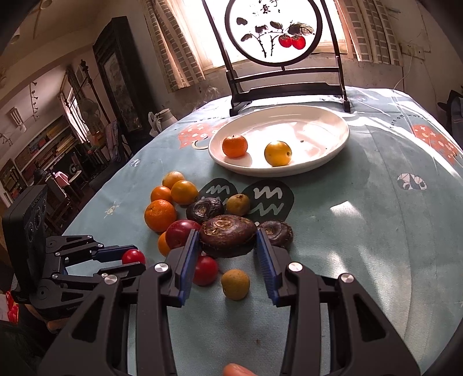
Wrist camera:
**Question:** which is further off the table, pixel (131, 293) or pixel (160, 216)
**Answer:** Pixel (131, 293)

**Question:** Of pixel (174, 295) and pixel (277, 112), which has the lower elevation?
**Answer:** Pixel (277, 112)

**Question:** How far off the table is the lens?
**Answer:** Approximately 159 millimetres

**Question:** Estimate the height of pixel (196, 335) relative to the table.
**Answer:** Approximately 0 millimetres

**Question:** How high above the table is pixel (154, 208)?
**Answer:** Approximately 33 millimetres

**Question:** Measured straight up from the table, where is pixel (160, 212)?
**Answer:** Approximately 28 millimetres

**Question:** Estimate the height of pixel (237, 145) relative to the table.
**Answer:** Approximately 28 millimetres

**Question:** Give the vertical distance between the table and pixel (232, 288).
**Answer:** Approximately 16 millimetres

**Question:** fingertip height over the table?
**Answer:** Approximately 52 millimetres

